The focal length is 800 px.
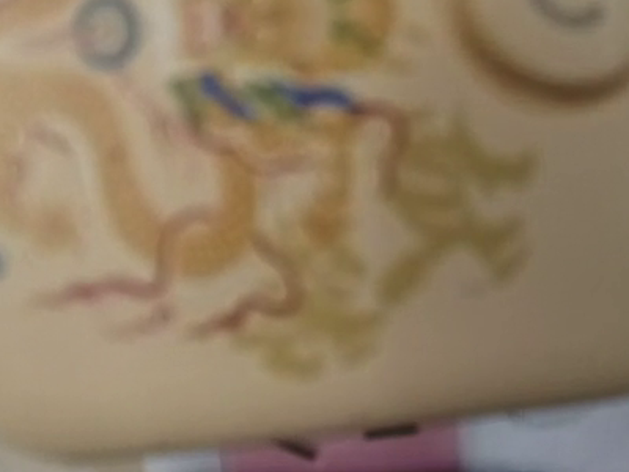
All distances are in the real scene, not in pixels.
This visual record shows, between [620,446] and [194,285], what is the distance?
0.256 ft

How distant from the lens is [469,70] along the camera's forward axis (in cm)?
5.1

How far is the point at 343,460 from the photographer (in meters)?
0.11

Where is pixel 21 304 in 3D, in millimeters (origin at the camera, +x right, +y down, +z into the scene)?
(-20, 5, 53)

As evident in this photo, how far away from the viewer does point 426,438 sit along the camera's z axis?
0.11 m

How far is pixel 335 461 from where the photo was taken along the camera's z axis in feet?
0.35

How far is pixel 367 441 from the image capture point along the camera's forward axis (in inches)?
4.24

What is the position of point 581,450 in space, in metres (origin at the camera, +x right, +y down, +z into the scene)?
(0.037, 0.029, 0.104)

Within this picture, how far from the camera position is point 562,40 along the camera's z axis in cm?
5.1

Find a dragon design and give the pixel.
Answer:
[293,173]

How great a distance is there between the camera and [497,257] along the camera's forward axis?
5.2 cm

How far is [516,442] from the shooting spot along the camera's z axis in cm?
10.5
